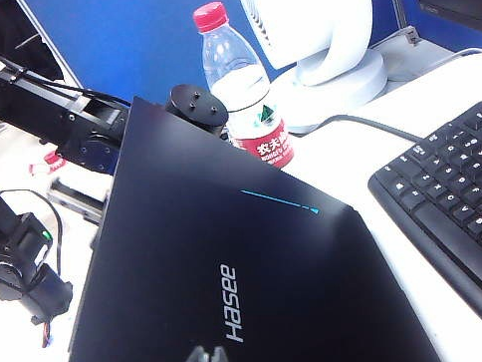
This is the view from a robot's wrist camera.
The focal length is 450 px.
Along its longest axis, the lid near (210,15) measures 3.1 cm.
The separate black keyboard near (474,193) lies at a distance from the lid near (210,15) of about 28.6 cm.
